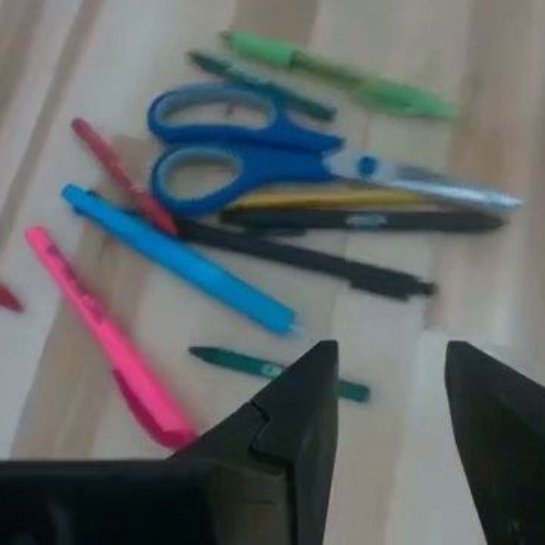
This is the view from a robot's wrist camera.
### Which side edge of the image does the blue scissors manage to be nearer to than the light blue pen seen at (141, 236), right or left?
right

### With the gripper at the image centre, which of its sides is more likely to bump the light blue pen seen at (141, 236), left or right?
left

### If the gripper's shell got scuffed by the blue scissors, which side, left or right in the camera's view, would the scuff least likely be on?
right

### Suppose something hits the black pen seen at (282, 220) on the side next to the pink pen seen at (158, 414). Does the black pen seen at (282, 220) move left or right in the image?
right

